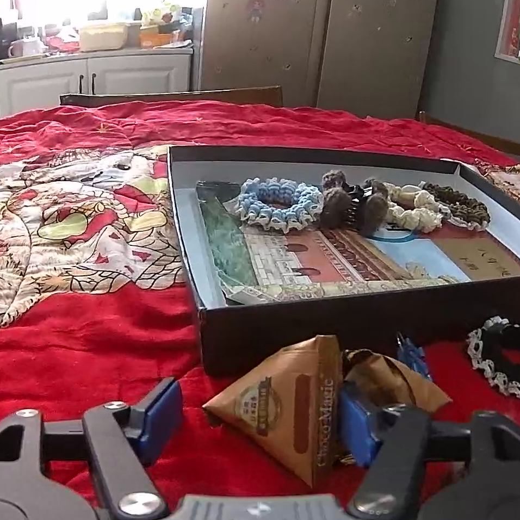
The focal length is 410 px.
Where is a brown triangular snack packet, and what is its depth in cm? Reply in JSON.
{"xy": [293, 407], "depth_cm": 13.8}
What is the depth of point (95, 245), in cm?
26.1
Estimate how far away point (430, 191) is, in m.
0.352
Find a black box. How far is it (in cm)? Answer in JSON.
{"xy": [374, 319], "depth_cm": 18.8}
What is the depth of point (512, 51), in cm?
102.9
